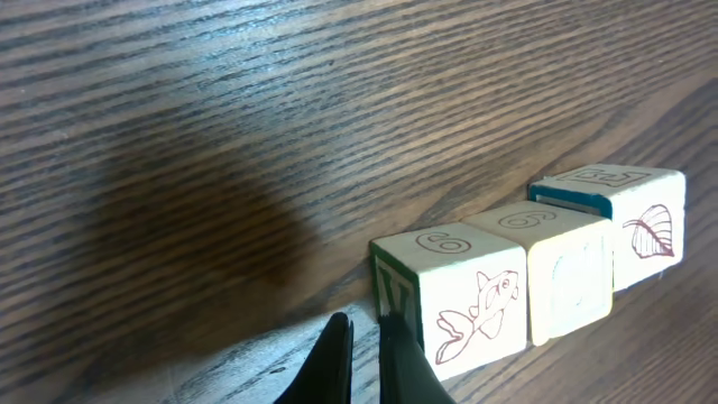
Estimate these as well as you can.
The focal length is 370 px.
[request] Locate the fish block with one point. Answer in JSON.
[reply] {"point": [460, 297]}
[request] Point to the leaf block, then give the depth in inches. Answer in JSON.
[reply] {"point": [628, 219], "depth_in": 3.9}
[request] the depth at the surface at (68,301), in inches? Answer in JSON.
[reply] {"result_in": 3.3}
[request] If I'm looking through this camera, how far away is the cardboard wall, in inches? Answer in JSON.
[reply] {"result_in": null}
